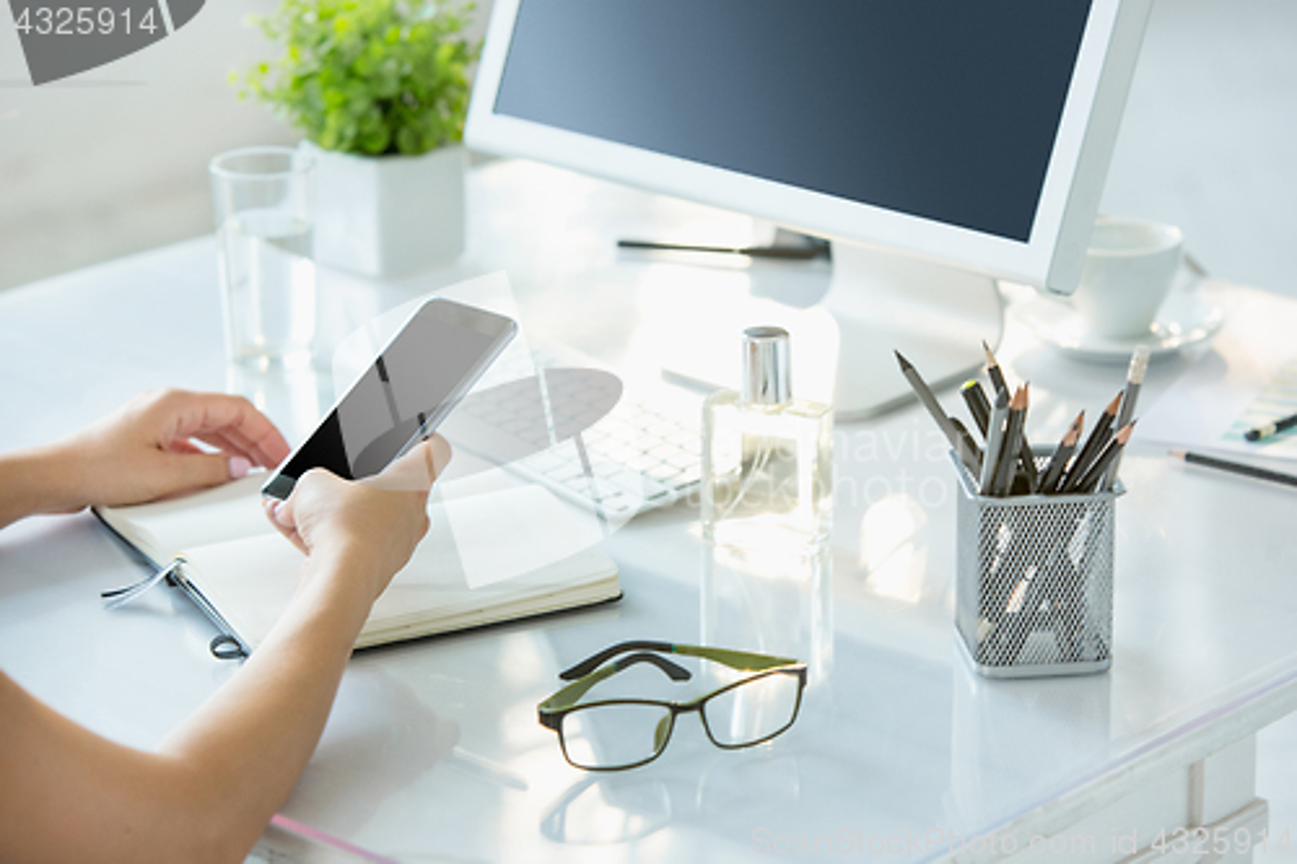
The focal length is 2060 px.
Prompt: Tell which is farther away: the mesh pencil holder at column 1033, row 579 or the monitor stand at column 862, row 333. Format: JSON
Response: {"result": "monitor stand"}

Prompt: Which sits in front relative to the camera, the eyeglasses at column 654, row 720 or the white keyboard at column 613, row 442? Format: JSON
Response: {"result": "eyeglasses"}

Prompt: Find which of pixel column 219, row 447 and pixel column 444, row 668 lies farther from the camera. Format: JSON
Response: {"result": "pixel column 219, row 447"}

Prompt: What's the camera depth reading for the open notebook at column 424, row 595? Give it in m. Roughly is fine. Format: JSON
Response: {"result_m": 1.06}

